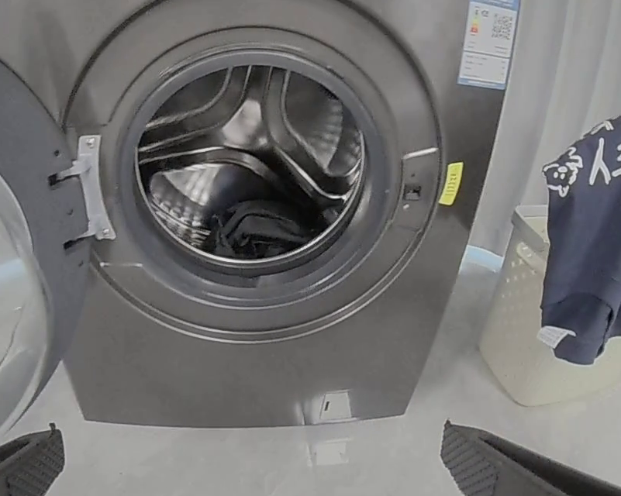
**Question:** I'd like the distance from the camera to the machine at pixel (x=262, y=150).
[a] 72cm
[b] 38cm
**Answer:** [a]

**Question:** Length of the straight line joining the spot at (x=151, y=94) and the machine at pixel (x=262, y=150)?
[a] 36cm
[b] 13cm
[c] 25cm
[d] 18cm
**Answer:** [a]

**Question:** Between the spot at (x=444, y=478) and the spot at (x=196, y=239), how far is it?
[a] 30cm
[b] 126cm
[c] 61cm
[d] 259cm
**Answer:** [c]

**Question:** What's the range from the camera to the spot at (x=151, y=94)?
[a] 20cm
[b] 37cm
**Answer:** [b]

